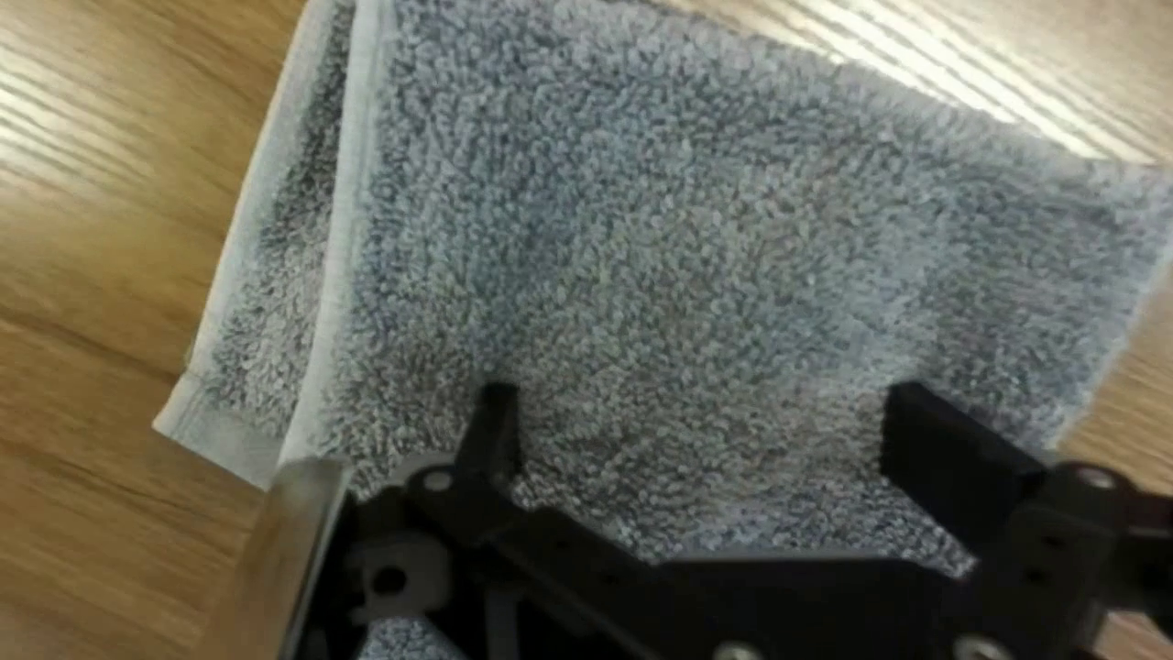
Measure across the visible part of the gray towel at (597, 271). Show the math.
True size ≈ 21.3 cm
Edge pixels: (258, 206), (1103, 370)
Size in pixels = √((1103 − 258)² + (370 − 206)²) = 861 px
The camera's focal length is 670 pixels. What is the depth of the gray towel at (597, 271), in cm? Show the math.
Distance = focal length × true size / size in pixels = 670 × 21.3 / 861 = 16.6 cm
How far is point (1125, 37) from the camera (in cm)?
16.1
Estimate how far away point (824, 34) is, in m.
0.163
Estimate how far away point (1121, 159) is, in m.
0.165
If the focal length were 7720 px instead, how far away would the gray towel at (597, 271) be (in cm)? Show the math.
Distance = focal length × true size / size in pixels = 7720 × 21.3 / 861 = 191.0 cm
